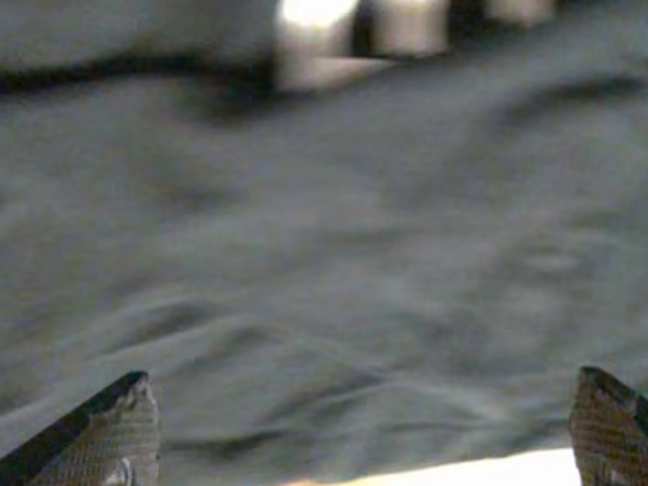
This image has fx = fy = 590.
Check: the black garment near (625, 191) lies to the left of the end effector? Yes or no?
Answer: No
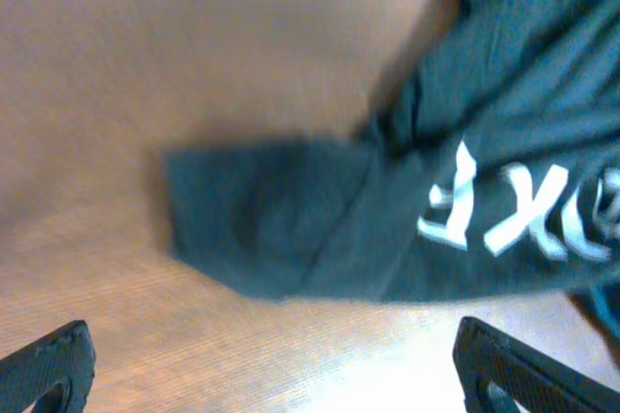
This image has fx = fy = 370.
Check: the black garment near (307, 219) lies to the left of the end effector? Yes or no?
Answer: No
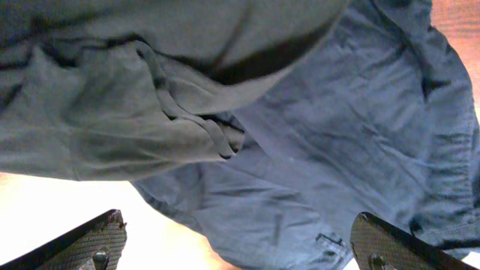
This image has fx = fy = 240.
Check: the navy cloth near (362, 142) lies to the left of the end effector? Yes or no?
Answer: No
